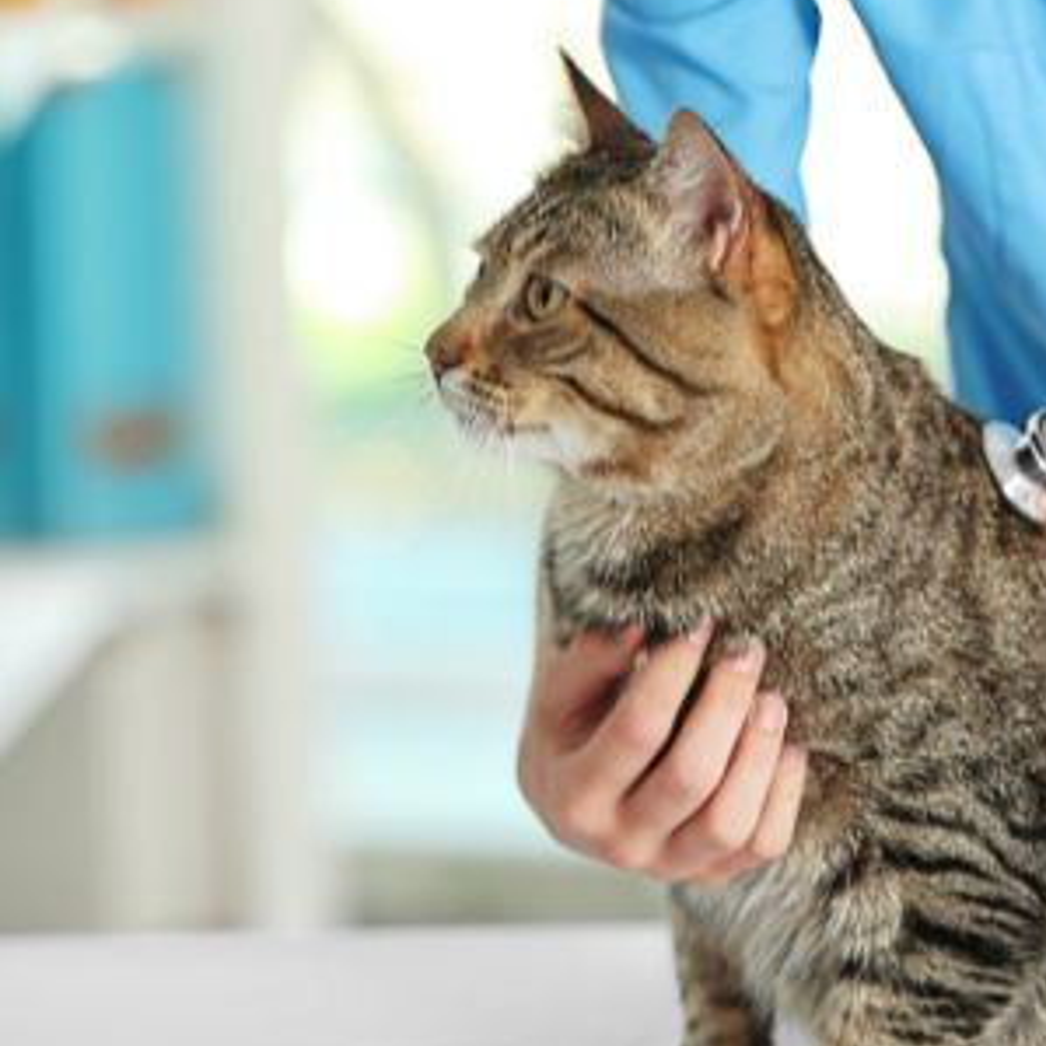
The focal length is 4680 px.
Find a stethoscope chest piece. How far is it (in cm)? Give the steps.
Pixel: (1033, 463)
Edges: (1030, 418), (1040, 523)
Size in the image = sqrt((1040 - 1030)^2 + (523 - 418)^2) = 105 px
Physical size ≈ 4.0 cm
Depth = focal length * physical size / size in the image = 4680 * 4.0 / 105 = 178.3 cm
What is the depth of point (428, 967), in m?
2.024
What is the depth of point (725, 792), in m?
1.689
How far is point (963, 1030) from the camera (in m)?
1.732
